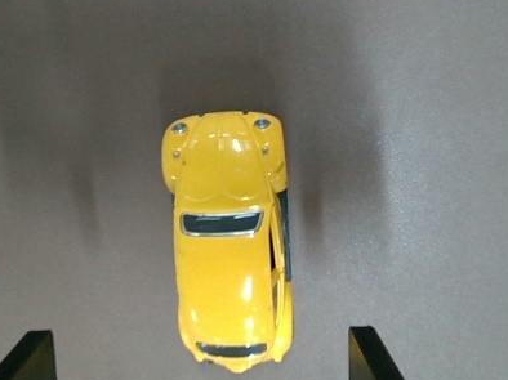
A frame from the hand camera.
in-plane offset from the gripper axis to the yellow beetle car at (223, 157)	7 mm right, then 57 mm up
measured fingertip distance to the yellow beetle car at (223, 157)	59 mm
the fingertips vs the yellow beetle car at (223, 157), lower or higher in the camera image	lower
